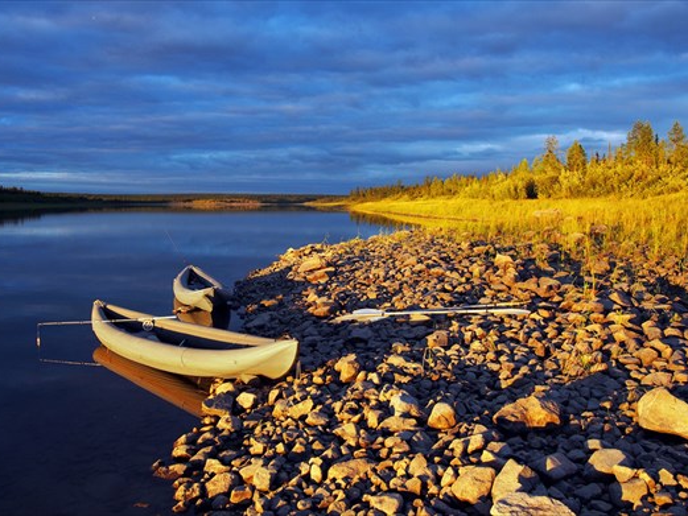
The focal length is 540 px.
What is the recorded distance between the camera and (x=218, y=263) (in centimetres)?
2816

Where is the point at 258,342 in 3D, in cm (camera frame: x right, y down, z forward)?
(-149, 147, 931)

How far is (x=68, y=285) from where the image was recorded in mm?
23136

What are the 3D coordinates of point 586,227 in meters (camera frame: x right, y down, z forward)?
(7.58, -0.95, 16.85)

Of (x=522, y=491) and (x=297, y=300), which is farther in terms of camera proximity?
(x=297, y=300)

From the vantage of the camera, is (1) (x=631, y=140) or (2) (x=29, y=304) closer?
(2) (x=29, y=304)

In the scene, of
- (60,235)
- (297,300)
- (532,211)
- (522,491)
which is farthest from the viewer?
(60,235)

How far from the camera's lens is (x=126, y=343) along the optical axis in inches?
430

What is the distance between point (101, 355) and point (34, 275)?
16735mm

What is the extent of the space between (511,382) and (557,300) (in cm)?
353

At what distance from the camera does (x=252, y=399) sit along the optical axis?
8052 mm

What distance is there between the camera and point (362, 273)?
578 inches

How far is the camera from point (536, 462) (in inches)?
206

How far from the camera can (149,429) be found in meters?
8.23

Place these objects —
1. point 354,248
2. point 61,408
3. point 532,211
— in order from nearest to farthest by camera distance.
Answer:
point 61,408 < point 354,248 < point 532,211

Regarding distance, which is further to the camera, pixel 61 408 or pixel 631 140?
pixel 631 140

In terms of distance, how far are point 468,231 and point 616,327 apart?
11.2 meters

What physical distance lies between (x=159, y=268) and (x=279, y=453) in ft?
74.6

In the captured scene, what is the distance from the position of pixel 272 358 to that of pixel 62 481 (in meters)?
3.19

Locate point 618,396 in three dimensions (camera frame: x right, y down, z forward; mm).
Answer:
(3379, 1707, 6656)

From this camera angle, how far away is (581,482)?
5.03 metres

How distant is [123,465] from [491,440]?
4793 mm

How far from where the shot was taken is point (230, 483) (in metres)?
6.05
